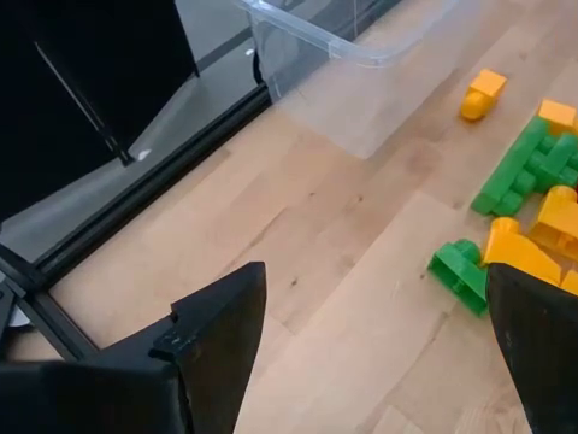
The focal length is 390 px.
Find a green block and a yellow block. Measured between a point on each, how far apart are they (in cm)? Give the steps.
Green block: at (453, 265), depth ≈ 32.9 cm
Yellow block: at (485, 88), depth ≈ 43.9 cm
Difference in the image plane ≈ 20.1 cm
Depth difference = 43.9 − 32.9 = 11.0 cm
Total distance = √(difference in the image plane² + depth difference²) = √(20.1² + 11.0²) = 22.9 cm
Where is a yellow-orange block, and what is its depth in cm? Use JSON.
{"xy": [573, 227], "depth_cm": 34.7}
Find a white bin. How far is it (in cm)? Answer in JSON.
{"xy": [359, 54], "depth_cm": 29.6}
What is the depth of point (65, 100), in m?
1.26
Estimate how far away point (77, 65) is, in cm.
124.9
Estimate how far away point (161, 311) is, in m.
0.35
